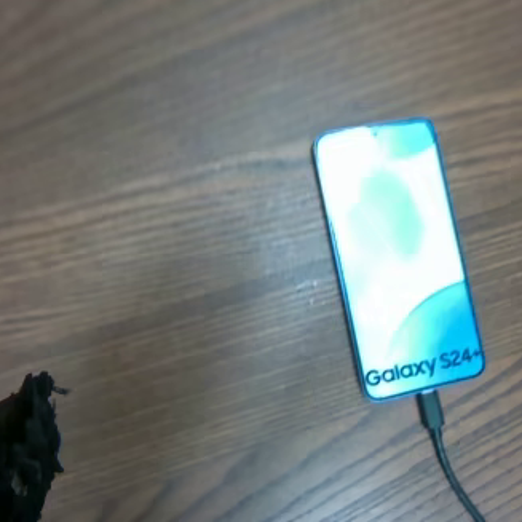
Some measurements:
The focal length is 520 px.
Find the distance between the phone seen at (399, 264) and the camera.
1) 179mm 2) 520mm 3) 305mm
3
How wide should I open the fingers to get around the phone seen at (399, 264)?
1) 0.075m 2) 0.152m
1
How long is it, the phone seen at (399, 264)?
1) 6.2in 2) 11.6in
1
